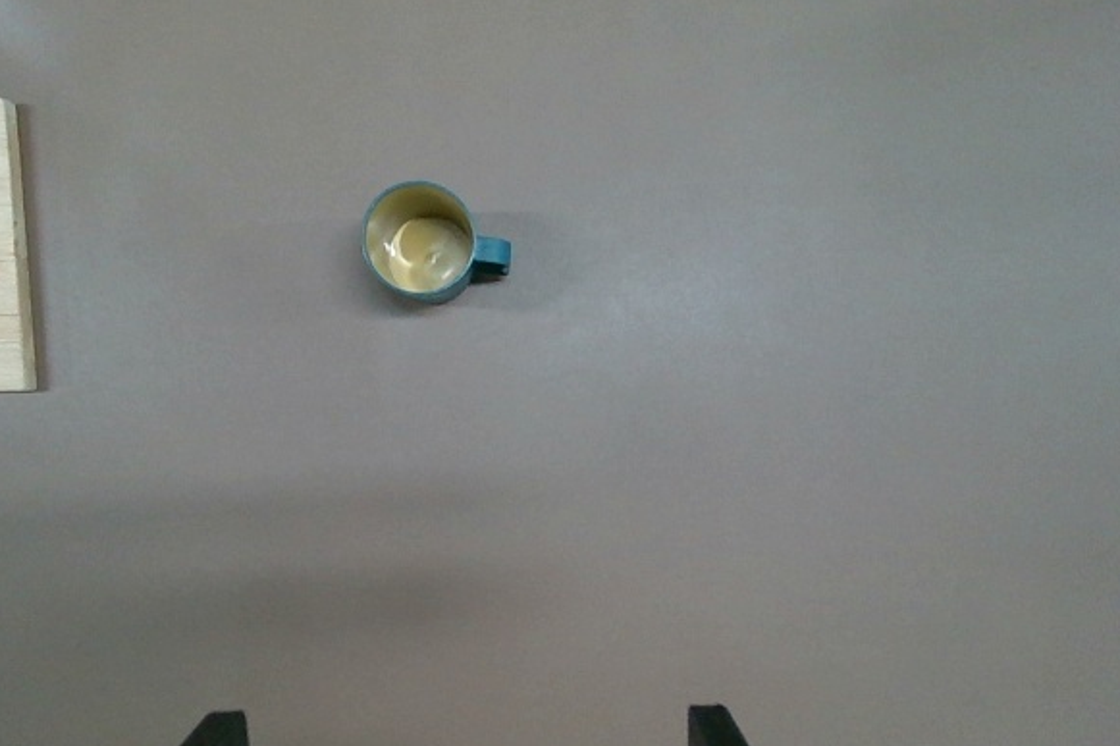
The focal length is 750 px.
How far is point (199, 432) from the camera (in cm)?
64.4
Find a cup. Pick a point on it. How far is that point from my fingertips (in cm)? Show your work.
Where the fingertips would meet: at (472, 718), depth ≈ 16.4 cm
Cup: at (425, 249), depth ≈ 62.0 cm
Forward = object depth − fingertip depth = 62.0 − 16.4 = 45.6 cm
Right of the fingertips ≈ -6.9 cm
Down from the fingertips ≈ -22.3 cm
Straight-line distance = √(forward² + right² + down²) = √(45.6² + (-6.9)² + (-22.3)²) = 51.2 cm
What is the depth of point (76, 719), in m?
0.665
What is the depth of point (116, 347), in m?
0.638
